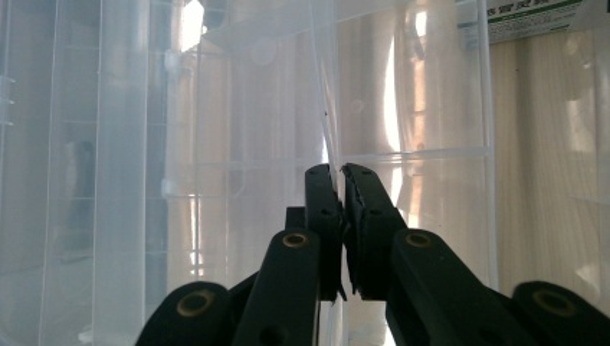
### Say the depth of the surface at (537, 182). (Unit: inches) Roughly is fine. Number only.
9

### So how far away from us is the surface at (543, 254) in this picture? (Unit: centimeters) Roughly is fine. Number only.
24

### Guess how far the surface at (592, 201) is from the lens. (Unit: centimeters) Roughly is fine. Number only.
22

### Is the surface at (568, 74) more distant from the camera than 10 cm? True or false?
True.

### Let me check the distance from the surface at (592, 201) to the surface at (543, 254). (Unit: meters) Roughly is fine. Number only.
0.05

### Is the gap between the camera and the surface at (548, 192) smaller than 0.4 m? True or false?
True.

